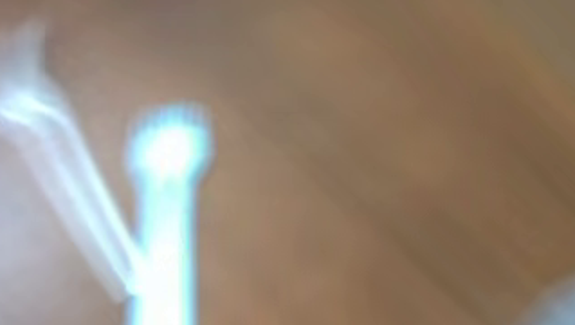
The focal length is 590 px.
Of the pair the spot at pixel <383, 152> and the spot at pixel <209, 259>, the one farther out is the spot at pixel <383, 152>.
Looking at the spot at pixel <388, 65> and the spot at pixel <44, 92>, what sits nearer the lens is the spot at pixel <44, 92>.
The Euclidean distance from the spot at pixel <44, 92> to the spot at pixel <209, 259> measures 13.5 cm.
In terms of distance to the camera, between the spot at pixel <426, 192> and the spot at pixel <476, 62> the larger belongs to the spot at pixel <476, 62>.
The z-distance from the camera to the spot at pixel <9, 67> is 37.1 cm.
